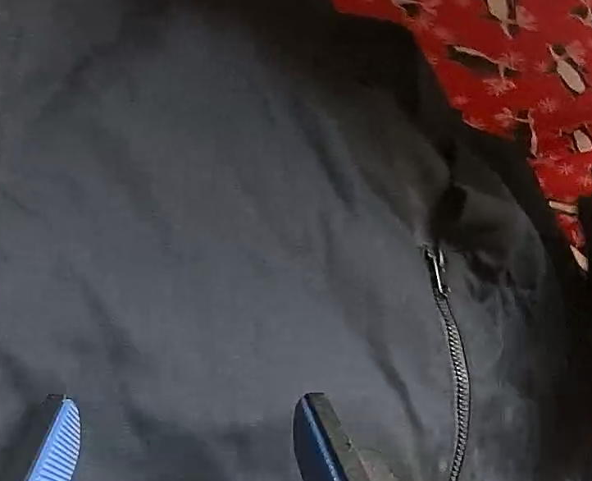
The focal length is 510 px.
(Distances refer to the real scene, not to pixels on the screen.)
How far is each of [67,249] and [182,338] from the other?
0.135 ft

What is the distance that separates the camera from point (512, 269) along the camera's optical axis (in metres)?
0.27

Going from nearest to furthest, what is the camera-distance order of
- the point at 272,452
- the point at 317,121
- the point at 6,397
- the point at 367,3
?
1. the point at 6,397
2. the point at 272,452
3. the point at 317,121
4. the point at 367,3

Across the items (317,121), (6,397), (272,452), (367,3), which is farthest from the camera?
(367,3)

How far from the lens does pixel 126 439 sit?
0.387ft

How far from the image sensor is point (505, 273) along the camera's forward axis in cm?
26.7

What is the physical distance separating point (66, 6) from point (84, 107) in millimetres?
45

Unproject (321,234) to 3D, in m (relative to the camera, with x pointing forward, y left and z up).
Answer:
(0.190, -0.010, 0.002)

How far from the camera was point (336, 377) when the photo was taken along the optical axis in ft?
0.56

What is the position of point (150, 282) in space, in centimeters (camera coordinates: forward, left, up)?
(14.0, 4.1, -1.2)

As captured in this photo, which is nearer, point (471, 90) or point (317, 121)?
point (317, 121)

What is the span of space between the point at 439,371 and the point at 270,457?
0.309 ft

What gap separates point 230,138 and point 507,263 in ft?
0.58

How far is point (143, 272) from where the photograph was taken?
139 mm

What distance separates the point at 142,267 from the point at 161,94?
65 mm

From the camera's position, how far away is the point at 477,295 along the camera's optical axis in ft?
0.80

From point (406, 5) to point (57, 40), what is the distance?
24.1 centimetres

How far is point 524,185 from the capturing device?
0.32 m

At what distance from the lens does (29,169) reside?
0.13m

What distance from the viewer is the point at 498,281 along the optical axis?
0.26 metres

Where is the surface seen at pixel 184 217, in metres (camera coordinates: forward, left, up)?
(0.155, 0.035, 0.007)

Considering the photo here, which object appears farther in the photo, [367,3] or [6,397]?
[367,3]

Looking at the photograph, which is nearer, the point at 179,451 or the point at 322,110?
the point at 179,451
